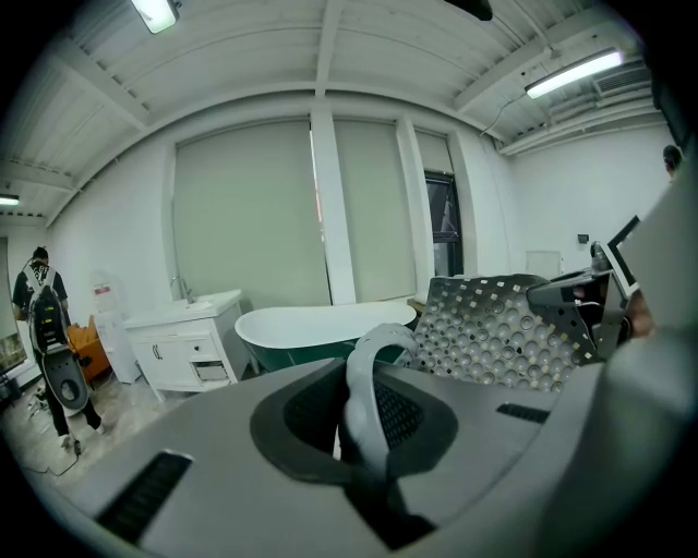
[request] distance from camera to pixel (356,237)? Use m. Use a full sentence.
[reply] Relative to the camera, pixel (356,237) sits at a depth of 1.637 m.
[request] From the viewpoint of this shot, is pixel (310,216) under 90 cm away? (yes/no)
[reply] no
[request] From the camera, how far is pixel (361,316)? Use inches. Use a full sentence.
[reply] The camera sees pixel (361,316) at a depth of 57.4 in.
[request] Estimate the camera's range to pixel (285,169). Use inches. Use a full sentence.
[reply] Pixel (285,169) sits 54.1 in from the camera.
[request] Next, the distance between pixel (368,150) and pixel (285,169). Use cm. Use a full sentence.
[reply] Pixel (368,150) and pixel (285,169) sit about 92.2 cm from each other.
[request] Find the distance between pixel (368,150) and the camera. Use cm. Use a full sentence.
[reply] Pixel (368,150) appears at a camera distance of 155.4 cm.
